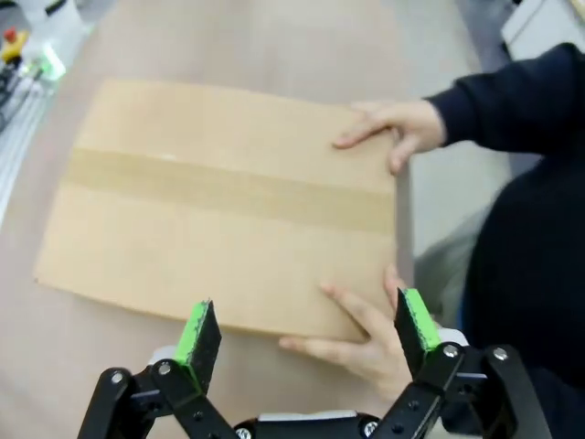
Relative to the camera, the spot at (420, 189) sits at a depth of 165.5cm.
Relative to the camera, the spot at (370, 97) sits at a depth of 50.4cm.
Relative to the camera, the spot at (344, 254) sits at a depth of 30.1cm.
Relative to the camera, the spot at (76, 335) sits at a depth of 33.4cm.
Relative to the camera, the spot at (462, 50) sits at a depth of 206.7cm.
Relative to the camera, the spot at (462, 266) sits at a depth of 55.1cm.
